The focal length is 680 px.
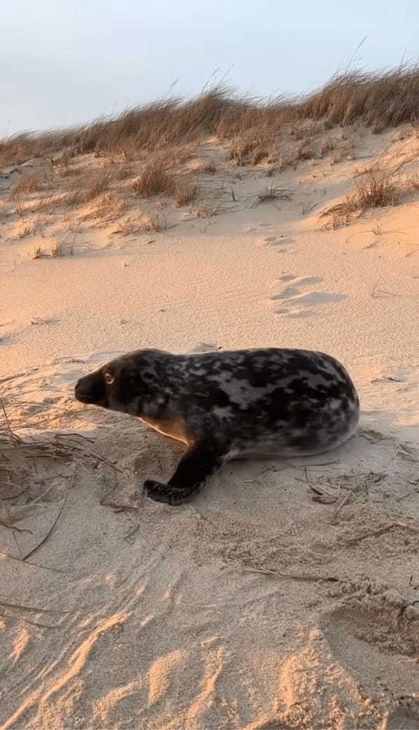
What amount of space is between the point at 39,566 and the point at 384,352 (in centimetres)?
305

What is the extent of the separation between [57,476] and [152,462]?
0.42 metres

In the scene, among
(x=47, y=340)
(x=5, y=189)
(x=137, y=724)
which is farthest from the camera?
(x=5, y=189)

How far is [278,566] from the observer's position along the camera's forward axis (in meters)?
2.28

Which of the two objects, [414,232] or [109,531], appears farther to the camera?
[414,232]

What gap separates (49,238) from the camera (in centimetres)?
909

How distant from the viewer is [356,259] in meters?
6.71

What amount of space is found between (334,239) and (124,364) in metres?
4.76

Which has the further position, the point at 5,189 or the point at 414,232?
the point at 5,189

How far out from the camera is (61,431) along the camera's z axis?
322 cm

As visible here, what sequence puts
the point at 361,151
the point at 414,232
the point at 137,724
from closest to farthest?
the point at 137,724 < the point at 414,232 < the point at 361,151

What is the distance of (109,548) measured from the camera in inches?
94.2

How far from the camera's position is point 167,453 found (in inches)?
121

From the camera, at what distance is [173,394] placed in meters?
3.06

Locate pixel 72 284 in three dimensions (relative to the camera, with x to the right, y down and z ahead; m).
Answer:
(-1.44, -0.84, 7.10)

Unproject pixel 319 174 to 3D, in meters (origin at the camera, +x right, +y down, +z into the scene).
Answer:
(1.48, -2.56, 9.12)

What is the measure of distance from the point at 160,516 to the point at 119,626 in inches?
22.8

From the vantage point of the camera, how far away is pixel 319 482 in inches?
113

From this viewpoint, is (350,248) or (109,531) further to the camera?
(350,248)

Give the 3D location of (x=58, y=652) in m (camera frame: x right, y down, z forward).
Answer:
(-0.43, 0.82, 1.95)

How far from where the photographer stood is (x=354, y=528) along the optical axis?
98.6 inches

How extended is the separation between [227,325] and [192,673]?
3760mm

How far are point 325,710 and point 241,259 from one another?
5876mm
